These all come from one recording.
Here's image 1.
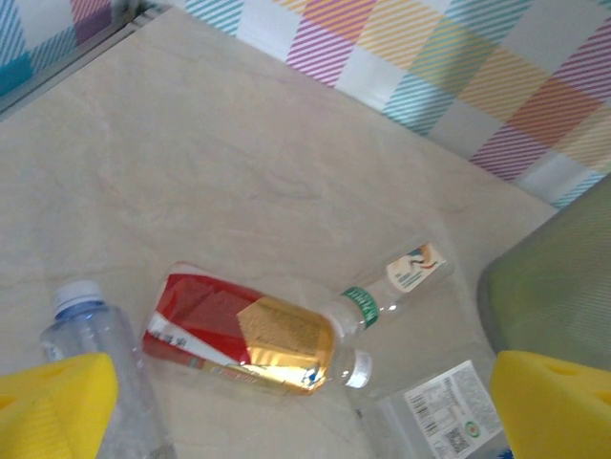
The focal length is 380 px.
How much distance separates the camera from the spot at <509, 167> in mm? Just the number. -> 630
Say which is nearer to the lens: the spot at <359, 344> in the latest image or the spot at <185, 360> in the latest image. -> spot at <185, 360> in the latest image
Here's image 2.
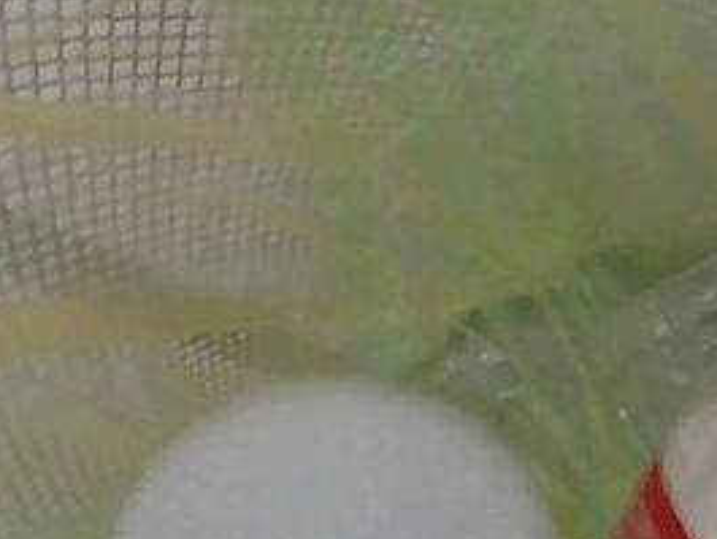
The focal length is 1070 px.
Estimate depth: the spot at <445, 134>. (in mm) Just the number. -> 181
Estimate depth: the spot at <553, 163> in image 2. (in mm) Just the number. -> 209
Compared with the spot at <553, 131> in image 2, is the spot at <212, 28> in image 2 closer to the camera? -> yes
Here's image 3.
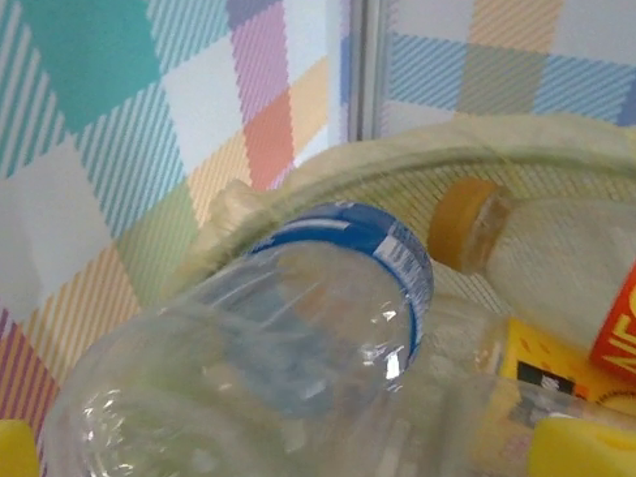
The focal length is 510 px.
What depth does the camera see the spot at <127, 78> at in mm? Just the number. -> 330
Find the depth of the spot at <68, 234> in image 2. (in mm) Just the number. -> 140
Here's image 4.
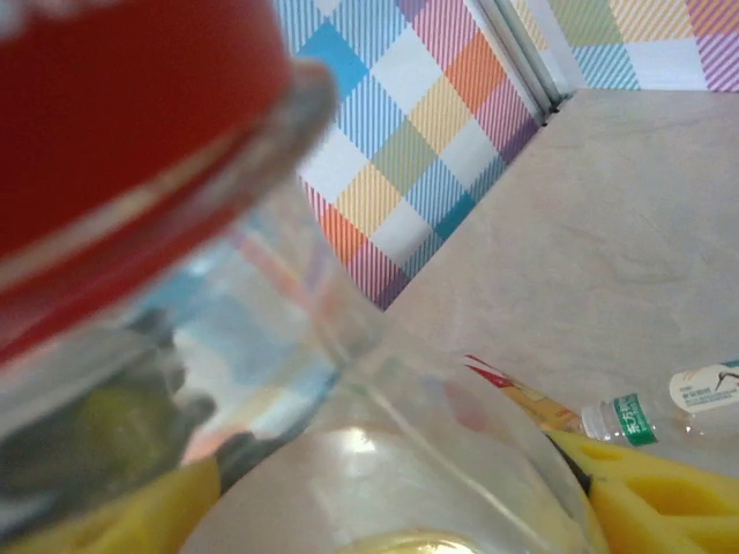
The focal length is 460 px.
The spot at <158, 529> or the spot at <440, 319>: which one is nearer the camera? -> spot at <158, 529>
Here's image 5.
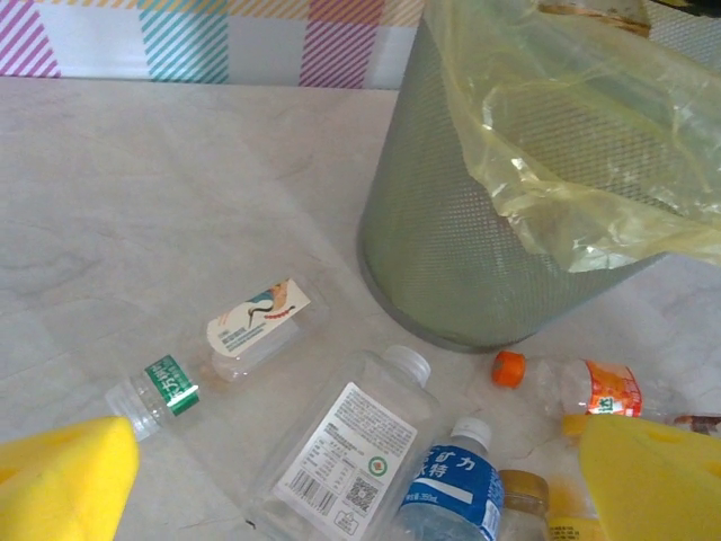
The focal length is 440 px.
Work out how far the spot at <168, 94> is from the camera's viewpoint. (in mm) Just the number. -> 493
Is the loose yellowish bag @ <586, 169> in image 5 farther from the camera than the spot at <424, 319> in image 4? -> no
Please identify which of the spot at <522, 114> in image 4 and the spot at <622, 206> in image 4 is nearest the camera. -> spot at <622, 206> in image 4
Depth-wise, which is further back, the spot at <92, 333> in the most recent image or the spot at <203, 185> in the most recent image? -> spot at <203, 185> in the most recent image
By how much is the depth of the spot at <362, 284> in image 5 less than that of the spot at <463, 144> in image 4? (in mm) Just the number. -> 317
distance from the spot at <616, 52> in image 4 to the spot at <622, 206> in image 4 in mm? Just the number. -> 224
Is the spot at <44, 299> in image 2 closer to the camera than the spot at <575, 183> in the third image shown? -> yes
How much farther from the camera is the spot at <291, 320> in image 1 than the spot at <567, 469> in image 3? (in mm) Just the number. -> 204
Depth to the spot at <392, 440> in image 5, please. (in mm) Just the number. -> 304
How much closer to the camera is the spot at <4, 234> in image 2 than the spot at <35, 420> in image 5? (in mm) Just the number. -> 175
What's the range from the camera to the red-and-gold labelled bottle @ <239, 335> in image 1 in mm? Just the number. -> 269
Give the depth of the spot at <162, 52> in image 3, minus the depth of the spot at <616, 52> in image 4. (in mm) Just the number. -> -242
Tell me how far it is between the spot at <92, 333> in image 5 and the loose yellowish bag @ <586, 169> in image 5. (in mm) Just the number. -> 354
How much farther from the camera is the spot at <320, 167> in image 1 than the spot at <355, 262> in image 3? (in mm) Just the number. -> 345
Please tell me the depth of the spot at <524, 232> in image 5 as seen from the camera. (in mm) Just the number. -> 241
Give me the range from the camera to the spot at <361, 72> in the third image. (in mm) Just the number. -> 664
